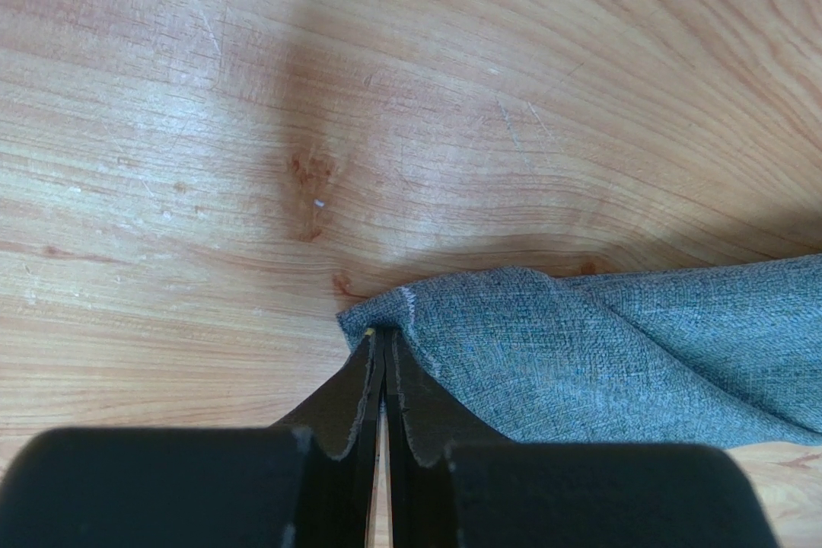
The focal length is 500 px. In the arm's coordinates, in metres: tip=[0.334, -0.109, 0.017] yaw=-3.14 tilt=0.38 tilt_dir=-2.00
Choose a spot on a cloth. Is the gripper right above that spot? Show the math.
Cloth: at (636, 342)
Where the gripper would land: (380, 324)
Gap right in the picture ≈ 0.072 m
Gap up in the picture ≈ 0.003 m
Picture right, in the arm's axes = (cos(yaw), sin(yaw)) = (cos(-3.14), sin(-3.14)) = (-1.000, -0.002)
Picture up, in the arm's axes = (-sin(yaw), cos(yaw)) = (0.002, -1.000)
Move = gap right × picture right + gap up × picture up = 0.072 × (-1.000, -0.002) + 0.003 × (0.002, -1.000) = (-0.072, -0.003) m
Target = tip + move = (0.334, -0.109) + (-0.072, -0.003) = (0.262, -0.112) m
Distance to move = √((-0.072)² + (-0.003)²) = 0.072 m
Lined up (within 0.02 m)? 0.072 ≥ 0.02, so no
